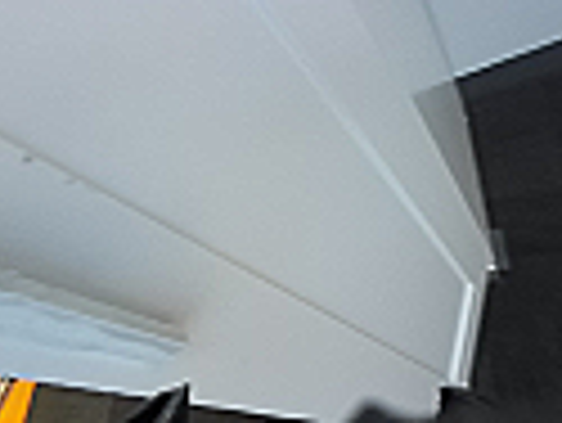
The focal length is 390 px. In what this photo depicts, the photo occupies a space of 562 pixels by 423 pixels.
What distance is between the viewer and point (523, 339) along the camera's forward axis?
87.3 centimetres

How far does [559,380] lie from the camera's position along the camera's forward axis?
817 mm

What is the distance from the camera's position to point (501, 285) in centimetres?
93.9

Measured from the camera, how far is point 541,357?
2.773 feet

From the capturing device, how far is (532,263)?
92.0 cm

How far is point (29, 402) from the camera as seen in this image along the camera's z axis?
1726mm

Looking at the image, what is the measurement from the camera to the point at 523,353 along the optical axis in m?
0.865

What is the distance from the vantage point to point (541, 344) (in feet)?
2.803
